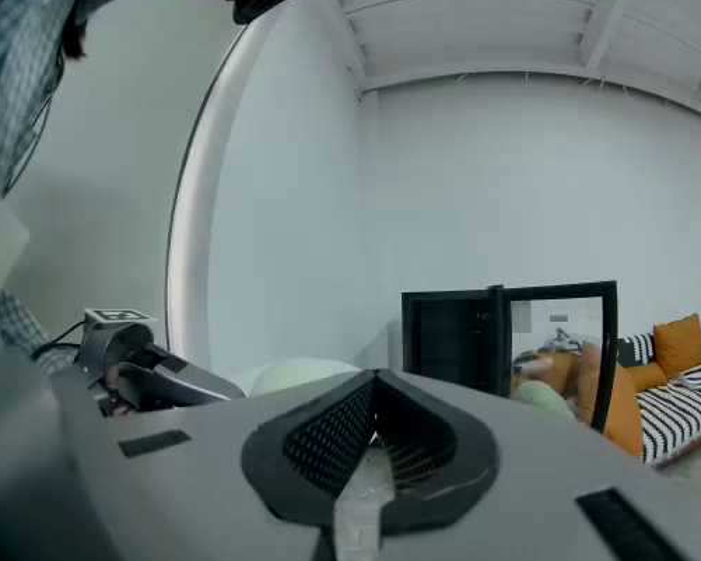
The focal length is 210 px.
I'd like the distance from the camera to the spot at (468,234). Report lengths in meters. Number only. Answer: 1.094
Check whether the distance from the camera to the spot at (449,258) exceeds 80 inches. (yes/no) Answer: no
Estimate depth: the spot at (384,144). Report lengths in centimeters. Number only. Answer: 135.7
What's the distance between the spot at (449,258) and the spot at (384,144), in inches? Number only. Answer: 37.6
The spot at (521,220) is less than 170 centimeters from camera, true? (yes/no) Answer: yes
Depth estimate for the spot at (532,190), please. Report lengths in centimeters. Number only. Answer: 92.8
